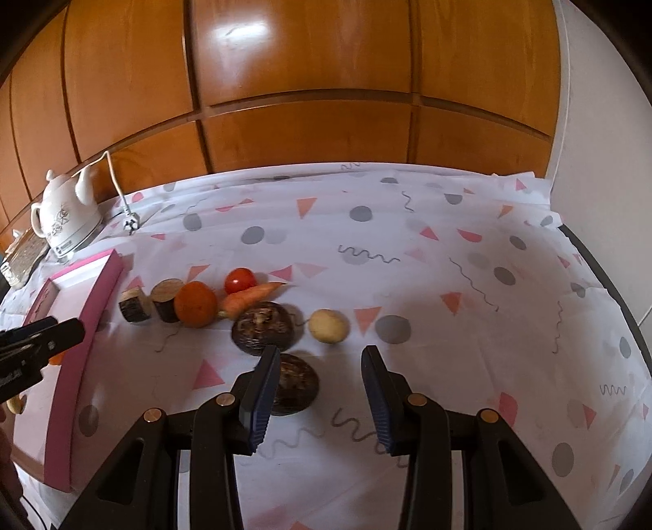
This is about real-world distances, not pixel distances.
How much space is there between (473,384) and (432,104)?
43.7cm

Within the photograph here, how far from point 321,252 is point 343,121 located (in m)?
0.26

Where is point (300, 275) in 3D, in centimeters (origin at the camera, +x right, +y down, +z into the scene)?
(-1.9, -0.9, 24.4)

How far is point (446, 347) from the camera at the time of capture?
0.570ft

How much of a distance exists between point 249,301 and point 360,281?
10.3 cm

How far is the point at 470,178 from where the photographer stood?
38.0 cm

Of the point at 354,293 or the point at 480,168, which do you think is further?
the point at 480,168

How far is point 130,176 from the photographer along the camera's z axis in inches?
15.55

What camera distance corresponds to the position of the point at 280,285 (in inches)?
8.37

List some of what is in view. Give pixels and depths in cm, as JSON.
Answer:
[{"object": "tomato", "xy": [240, 280], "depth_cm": 21.3}, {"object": "carrot", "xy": [251, 299], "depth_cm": 20.3}, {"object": "pale round fruit", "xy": [328, 326], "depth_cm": 17.8}]

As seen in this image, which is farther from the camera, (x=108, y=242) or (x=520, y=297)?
(x=108, y=242)

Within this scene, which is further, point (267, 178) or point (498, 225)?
point (267, 178)

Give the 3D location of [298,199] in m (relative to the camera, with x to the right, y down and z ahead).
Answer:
(-0.027, -0.105, 0.299)

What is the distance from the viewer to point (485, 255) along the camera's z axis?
10.04 inches

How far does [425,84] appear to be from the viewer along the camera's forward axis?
29.7cm

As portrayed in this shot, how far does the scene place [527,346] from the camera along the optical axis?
0.16m

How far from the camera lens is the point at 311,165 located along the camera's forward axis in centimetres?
40.0

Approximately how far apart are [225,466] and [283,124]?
45.3cm
